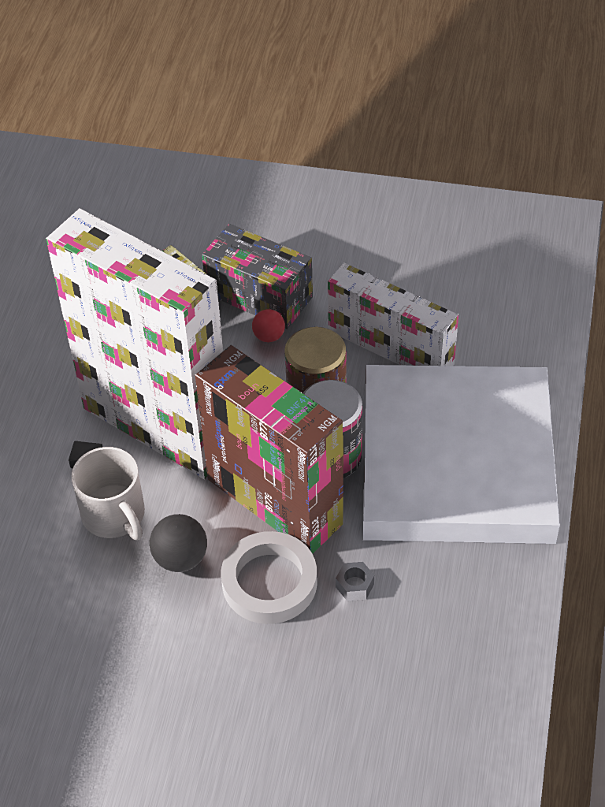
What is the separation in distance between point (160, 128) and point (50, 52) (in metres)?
0.392

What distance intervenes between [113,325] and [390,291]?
374 mm

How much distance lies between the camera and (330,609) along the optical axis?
1.737 meters

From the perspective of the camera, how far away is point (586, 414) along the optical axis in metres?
2.908

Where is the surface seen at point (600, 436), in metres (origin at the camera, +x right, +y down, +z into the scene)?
(0.562, 0.063, 2.873)

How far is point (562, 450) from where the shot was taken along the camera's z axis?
1.869m

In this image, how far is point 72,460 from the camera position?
1.854 metres

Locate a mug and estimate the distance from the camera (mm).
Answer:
[109, 482], 1842 mm

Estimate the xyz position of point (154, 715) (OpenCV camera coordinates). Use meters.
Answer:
(-0.162, 0.340, 1.660)

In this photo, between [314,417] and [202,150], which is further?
[202,150]

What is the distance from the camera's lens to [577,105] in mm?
3456

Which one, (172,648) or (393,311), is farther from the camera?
(393,311)

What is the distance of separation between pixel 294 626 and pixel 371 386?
33.2cm

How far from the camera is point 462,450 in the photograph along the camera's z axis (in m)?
1.822

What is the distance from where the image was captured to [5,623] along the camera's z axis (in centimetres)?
173.5

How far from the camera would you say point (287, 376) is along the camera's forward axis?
1855mm

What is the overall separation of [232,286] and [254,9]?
1.881m

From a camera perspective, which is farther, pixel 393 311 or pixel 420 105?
pixel 420 105
